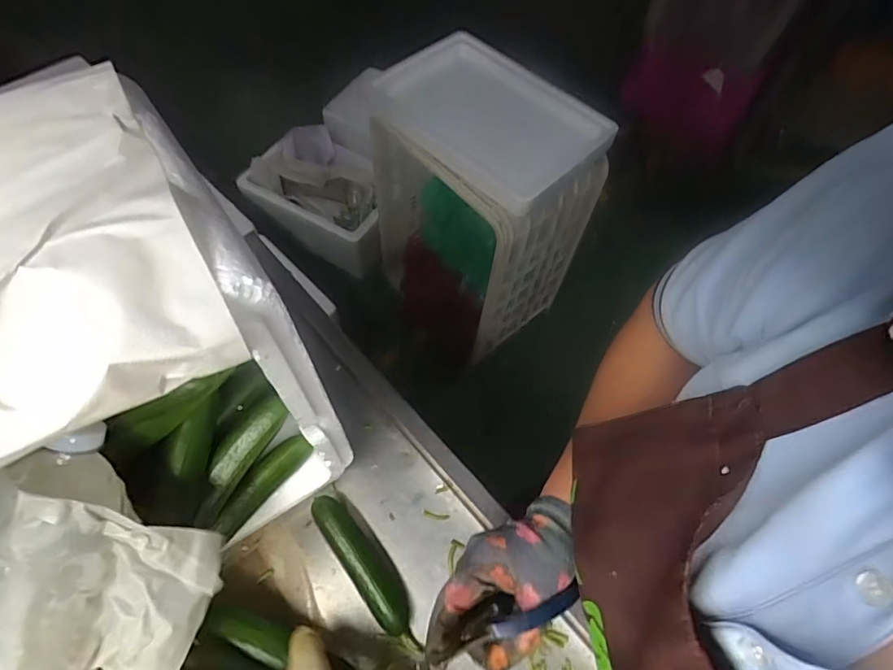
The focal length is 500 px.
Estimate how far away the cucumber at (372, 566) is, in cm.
42.3
